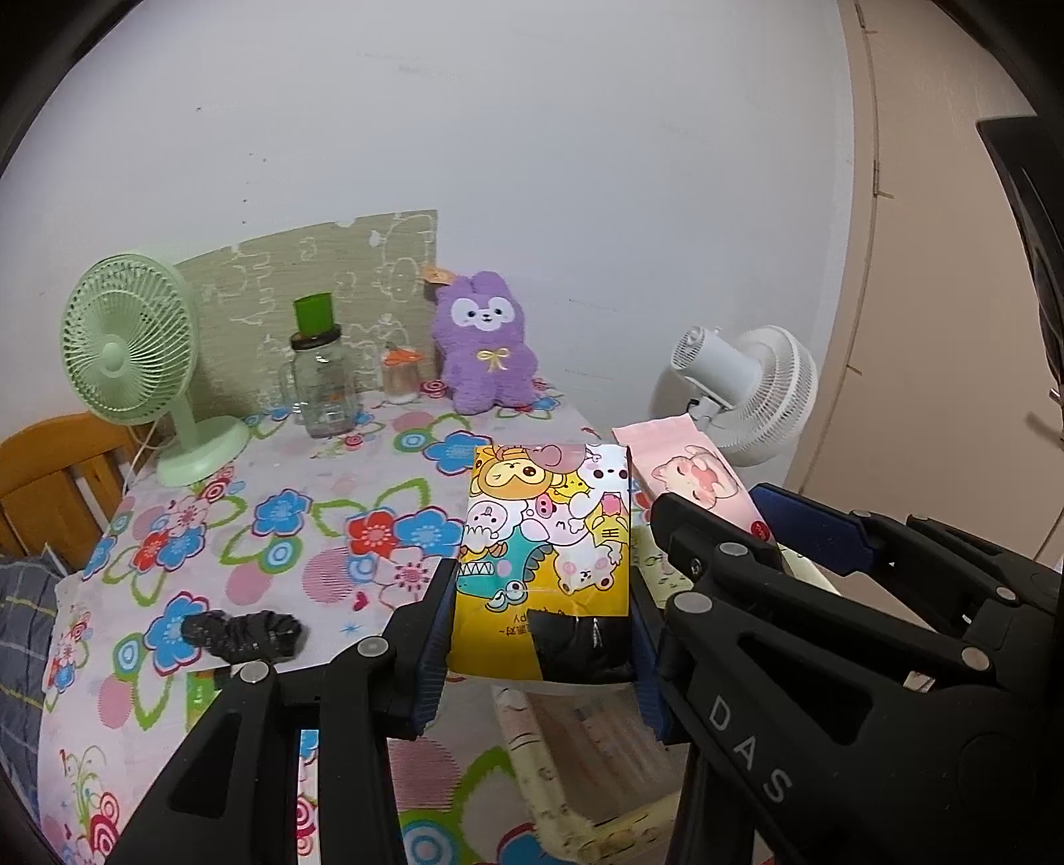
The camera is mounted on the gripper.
Operator: Of the statements the purple plush bunny is nearer or the black scrunchie is nearer, regarding closeness to the lens, which one is an error?
[A] the purple plush bunny is nearer
[B] the black scrunchie is nearer
Robot: [A] the purple plush bunny is nearer
Operator: Counting items across the picture from one side, which side, left or right, should you count from for the black scrunchie to be counted before the yellow cartoon tissue pack?
[A] left
[B] right
Robot: [A] left
Operator: To guide a person at the camera from the black scrunchie to the purple plush bunny, do I say go left or right?
[A] right
[B] left
Robot: [A] right
Operator: Were the photo printed and hung upside down on a wall, which of the purple plush bunny or the black scrunchie would be seen nearer the ceiling?
[A] the black scrunchie
[B] the purple plush bunny
Robot: [A] the black scrunchie
Operator: Moving straight at a fixed speed, which of the black scrunchie or the yellow cartoon tissue pack would take the camera more seconds to touch?
[A] the yellow cartoon tissue pack
[B] the black scrunchie
Robot: [B] the black scrunchie
